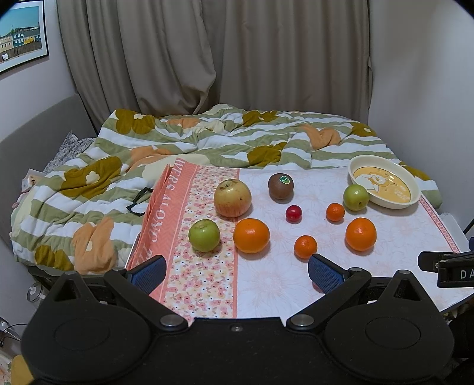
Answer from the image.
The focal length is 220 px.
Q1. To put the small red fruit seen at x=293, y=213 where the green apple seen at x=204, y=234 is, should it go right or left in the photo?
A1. left

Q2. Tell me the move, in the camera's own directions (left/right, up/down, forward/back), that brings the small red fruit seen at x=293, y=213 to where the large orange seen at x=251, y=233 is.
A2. 8.1 centimeters left, 2.9 centimeters down, 5.7 centimeters back

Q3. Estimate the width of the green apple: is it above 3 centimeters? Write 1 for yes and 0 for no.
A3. 1

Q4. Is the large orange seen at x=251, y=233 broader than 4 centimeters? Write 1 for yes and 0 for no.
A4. 1

